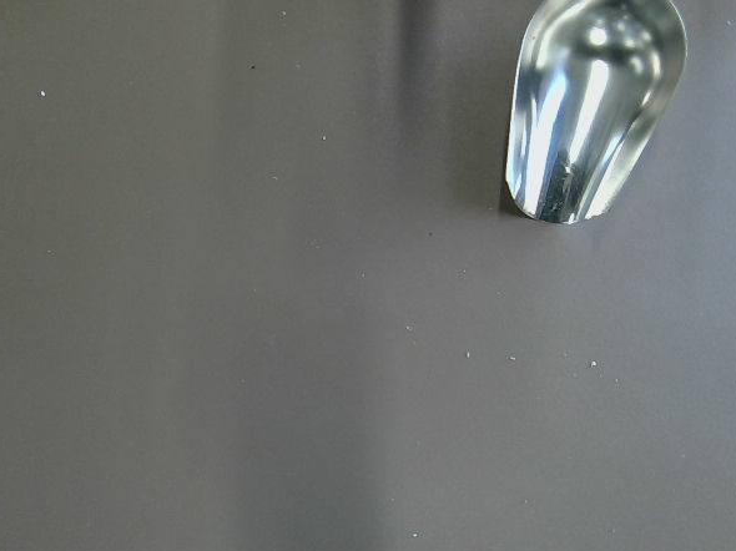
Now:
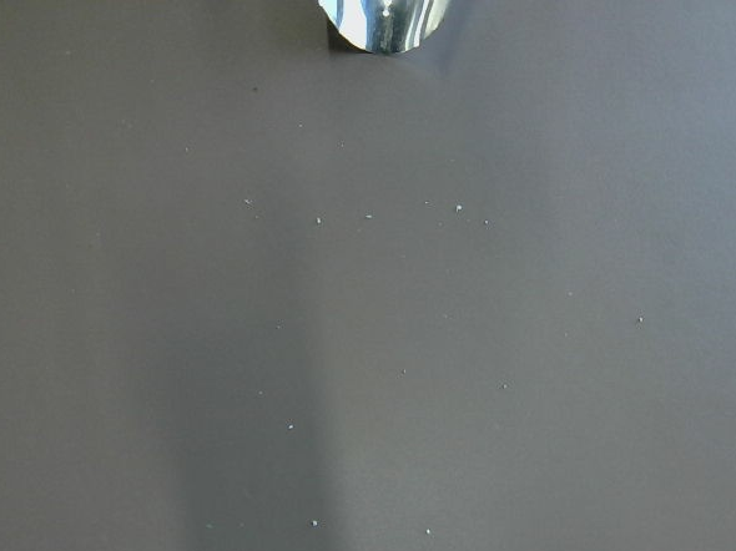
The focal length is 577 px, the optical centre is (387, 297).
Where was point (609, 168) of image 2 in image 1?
[730, 350]
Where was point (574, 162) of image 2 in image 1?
[700, 340]
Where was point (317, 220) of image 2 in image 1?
[467, 354]
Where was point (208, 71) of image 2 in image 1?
[393, 213]
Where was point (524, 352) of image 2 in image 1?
[635, 501]
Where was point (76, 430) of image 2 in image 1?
[222, 507]
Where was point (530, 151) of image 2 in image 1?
[662, 324]
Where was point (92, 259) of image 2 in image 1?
[265, 357]
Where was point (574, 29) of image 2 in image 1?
[713, 226]
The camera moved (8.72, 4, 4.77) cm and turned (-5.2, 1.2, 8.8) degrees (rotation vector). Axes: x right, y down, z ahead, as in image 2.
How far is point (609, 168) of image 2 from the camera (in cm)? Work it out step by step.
Match in image 1: (730, 350)
Lens distortion: small
Corrected for the turn = (730, 350) rotated by (5.2, -1.2, -8.8) degrees = (714, 246)
Parallax in x = 714 - 609 = 105 px
Pixels from centre = 714 - 387 = 327 px
Depth = (focal length * move right - pixels from centre * move ahead) / parallax = (577 * 8.72 - 327 * 4.77) / 105 = (5031.44 - 1559.79) / 105 = 3471.65 / 105 = 33.1 cm
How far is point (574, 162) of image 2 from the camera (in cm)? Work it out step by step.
Match in image 1: (700, 340)
Lens distortion: small
Corrected for the turn = (700, 340) rotated by (5.2, -1.2, -8.8) degrees = (684, 241)
Parallax in x = 684 - 574 = 110 px
Pixels from centre = 684 - 387 = 297 px
Depth = (focal length * move right - pixels from centre * move ahead) / parallax = (577 * 8.72 - 297 * 4.77) / 110 = (5031.44 - 1416.69) / 110 = 3614.75 / 110 = 32.9 cm
